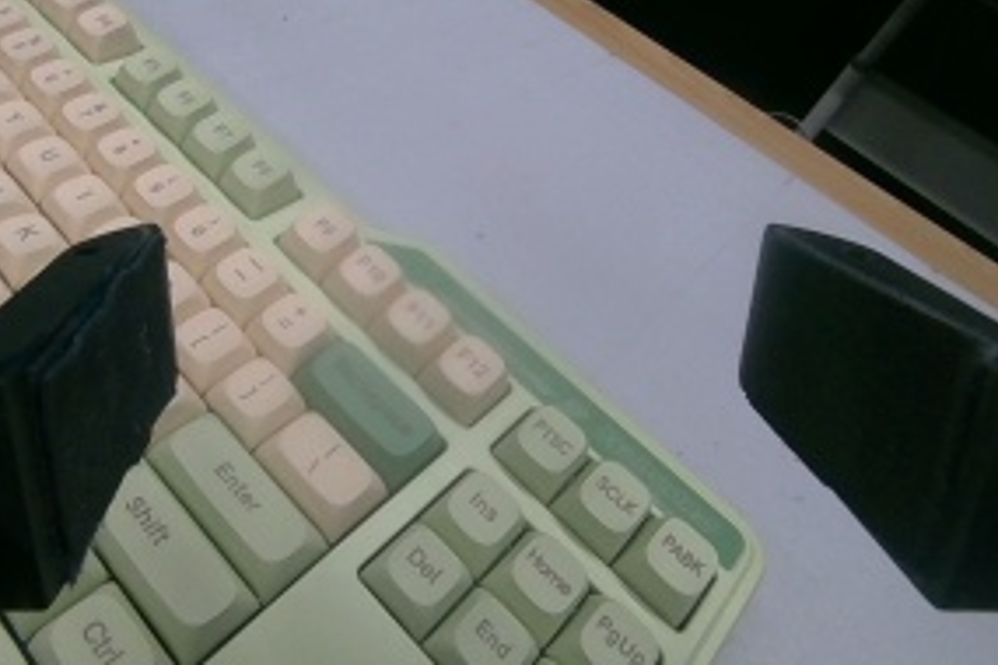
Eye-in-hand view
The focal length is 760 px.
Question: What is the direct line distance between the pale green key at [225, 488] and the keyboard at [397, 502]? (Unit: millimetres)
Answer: roughly 39 mm

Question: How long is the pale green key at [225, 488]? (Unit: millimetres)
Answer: 40 mm, roughly.

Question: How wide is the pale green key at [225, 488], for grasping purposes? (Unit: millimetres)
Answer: 15 mm

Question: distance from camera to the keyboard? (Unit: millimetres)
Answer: Close to 174 mm.

